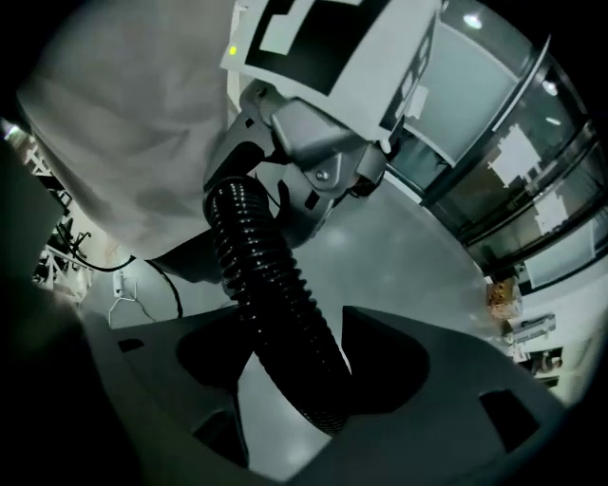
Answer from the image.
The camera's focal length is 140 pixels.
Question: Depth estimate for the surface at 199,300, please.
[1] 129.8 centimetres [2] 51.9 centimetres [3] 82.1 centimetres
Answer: 3

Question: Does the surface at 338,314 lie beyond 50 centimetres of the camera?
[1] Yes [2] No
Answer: 1

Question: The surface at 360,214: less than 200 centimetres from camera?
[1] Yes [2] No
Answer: 1

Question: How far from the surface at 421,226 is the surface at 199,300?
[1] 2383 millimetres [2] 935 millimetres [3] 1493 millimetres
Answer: 1

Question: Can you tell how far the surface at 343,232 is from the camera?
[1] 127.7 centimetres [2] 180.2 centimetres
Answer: 1

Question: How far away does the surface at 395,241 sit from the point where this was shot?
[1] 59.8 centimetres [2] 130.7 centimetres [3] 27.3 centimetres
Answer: 2

